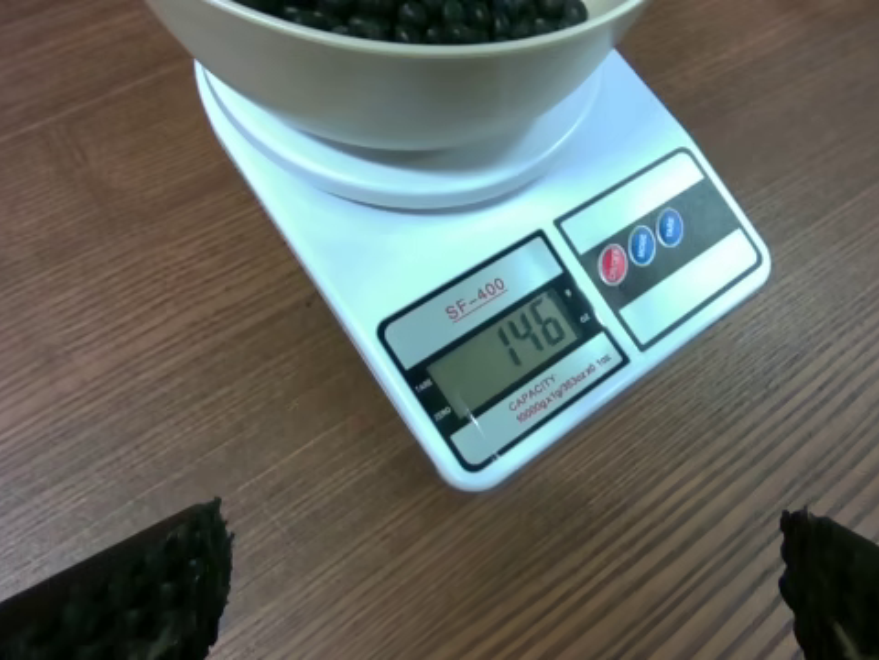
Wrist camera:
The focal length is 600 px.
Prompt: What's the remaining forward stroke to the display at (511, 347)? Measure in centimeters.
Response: 10.4

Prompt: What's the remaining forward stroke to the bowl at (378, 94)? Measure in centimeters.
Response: 7.6

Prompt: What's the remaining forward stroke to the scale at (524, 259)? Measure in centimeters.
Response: 12.4

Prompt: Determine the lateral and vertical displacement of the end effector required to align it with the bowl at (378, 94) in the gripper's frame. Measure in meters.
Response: 0.032 left and 0.061 up

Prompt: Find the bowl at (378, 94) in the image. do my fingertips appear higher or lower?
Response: lower

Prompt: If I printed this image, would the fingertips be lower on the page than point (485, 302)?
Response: yes

